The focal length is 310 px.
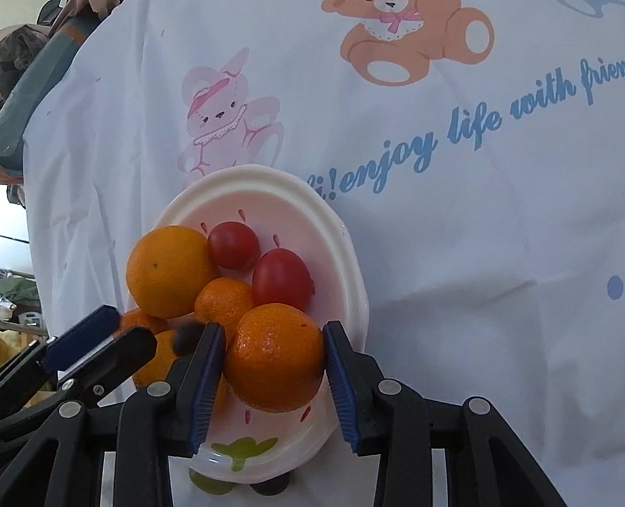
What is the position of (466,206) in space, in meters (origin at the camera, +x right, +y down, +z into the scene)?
(0.072, -0.021, 0.129)

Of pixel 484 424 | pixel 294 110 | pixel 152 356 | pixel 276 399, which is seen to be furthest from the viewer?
pixel 294 110

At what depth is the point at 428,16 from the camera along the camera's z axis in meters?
0.147

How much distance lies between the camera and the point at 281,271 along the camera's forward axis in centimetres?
15.7

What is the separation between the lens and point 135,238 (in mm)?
251

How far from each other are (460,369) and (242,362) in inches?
3.62

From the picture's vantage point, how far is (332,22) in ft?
0.605

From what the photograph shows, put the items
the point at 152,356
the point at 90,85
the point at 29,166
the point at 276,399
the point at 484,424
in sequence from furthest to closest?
the point at 90,85
the point at 29,166
the point at 152,356
the point at 276,399
the point at 484,424

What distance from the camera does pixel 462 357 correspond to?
0.118 metres

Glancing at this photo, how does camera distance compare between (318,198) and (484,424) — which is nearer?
(484,424)

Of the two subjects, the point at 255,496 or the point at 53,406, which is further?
the point at 255,496

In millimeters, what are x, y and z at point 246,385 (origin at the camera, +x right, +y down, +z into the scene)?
(-22, 48, 101)

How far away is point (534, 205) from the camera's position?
0.111m

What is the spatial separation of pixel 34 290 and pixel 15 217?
66.9cm

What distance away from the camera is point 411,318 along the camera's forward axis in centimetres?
13.4

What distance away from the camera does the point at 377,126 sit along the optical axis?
15.8 centimetres

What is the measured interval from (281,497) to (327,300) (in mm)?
124

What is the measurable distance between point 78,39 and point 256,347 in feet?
2.788

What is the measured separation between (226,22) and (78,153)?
283 mm

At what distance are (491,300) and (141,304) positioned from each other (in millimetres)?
200

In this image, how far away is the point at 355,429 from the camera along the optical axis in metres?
0.070

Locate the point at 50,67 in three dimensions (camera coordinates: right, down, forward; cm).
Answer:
(-52.5, -39.6, 37.1)

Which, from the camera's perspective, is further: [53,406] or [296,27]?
[296,27]
